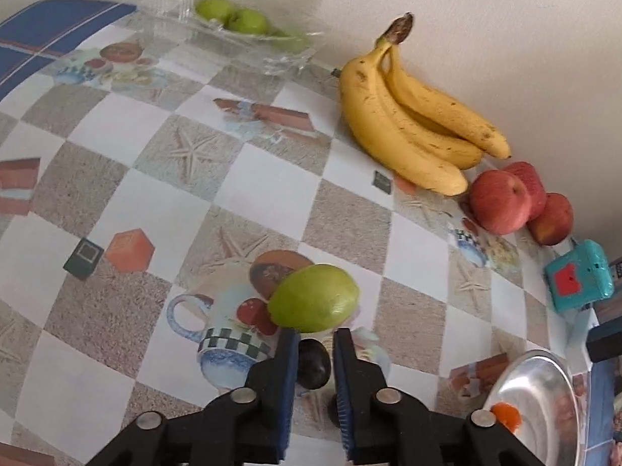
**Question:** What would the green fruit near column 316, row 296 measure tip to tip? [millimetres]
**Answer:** ~52 mm

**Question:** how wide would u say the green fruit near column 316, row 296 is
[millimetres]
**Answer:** ~37 mm

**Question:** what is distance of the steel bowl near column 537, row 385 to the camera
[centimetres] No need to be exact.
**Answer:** ~24 cm

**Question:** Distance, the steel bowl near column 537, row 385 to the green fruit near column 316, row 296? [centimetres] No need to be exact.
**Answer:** ~28 cm

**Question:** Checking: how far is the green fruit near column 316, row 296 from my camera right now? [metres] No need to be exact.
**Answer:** ~0.17 m

